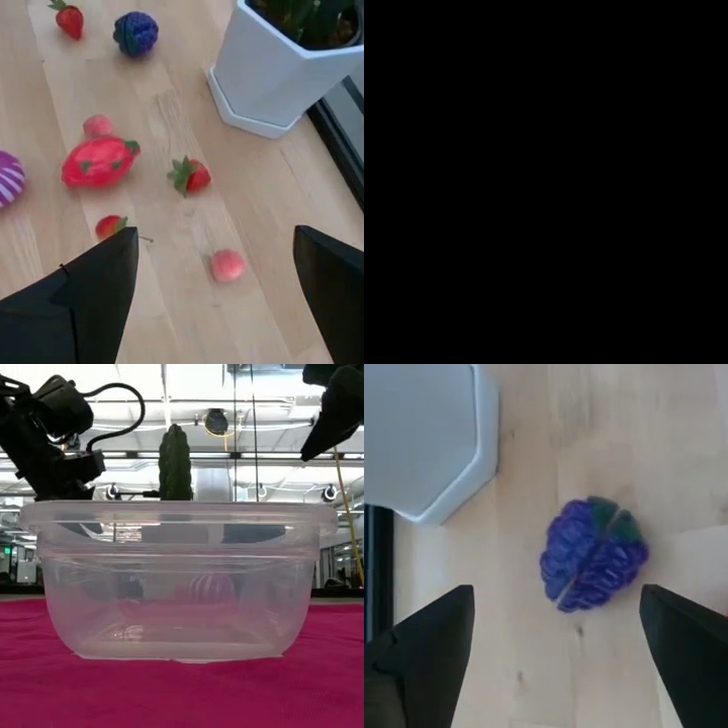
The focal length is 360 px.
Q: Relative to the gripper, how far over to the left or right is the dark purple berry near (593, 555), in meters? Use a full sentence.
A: Measured sideways from the fingers, the position of the dark purple berry near (593, 555) is 0.019 m right.
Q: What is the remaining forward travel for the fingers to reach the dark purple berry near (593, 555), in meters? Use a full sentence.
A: The approach-axis offset between the TCP and the dark purple berry near (593, 555) is 0.051 m.
